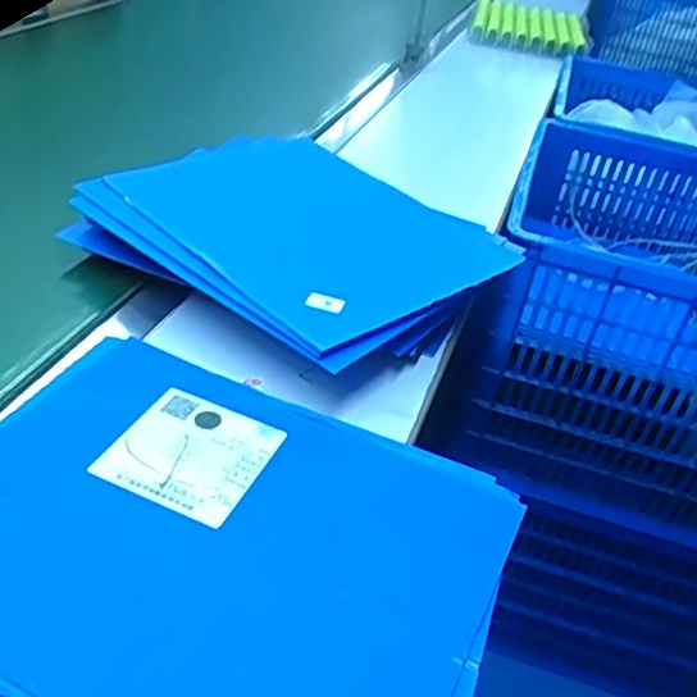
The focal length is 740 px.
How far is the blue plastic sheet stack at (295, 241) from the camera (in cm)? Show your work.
Opposite edges: (71, 199), (522, 258)
Actual size ≈ 45.8 cm
Size in pixels = √((522 − 71)² + (258 − 199)²) = 455 px
Depth = focal length × actual size ÷ size in pixels = 740 × 45.8 ÷ 455 = 74.5 cm
